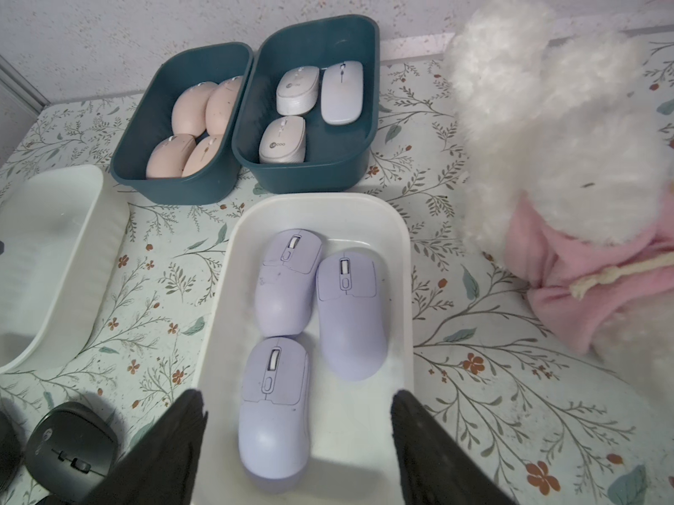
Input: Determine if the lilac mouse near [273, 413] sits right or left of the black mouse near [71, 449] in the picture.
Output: right
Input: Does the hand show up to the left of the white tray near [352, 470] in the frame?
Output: yes
